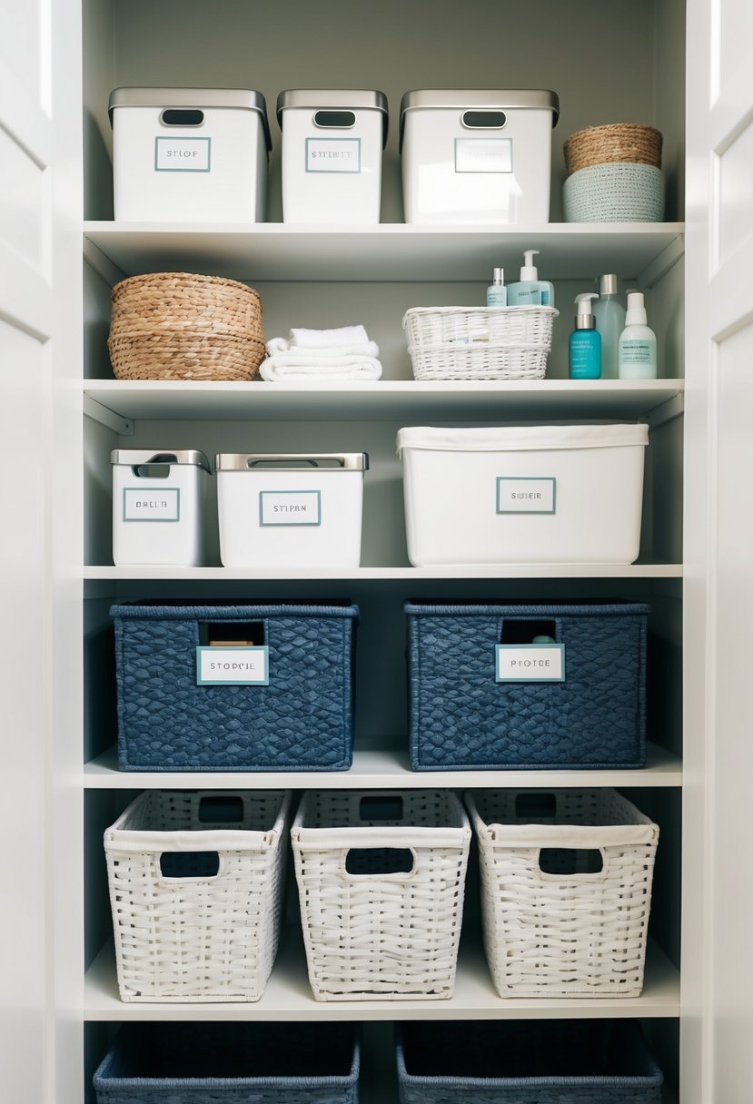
### What depth would a depth sensor at the camera report for the large white bin with label at [523, 495], in m? Round it. Digits only.
2.0

### please estimate depth for the spot at pixel [612, 552]
Answer in m. Round it. Digits only.
2.0

### Depth estimate for the dark navy fabric bin at [232, 709], please. Answer in m. Round it. Digits only.
2.0

### What's the camera depth reading for the white plastic lid at [522, 438], in m? Round it. Digits only.
2.0

### what depth is the white woven basket at [380, 892] at
Answer in m. Round it. Digits only.
1.9

### If I'm looking through this camera, how far away is the tan woven basket at [184, 328], in m? Round it. Digits only.
2.0

### So is the spot at pixel [293, 491] further from the camera than 1.1 meters, would you say?
Yes

### If you measured straight from the white woven basket at [380, 892] to the tan woven basket at [184, 328] with a ruler, what would you get, in m? Round it. Digits only.
0.9

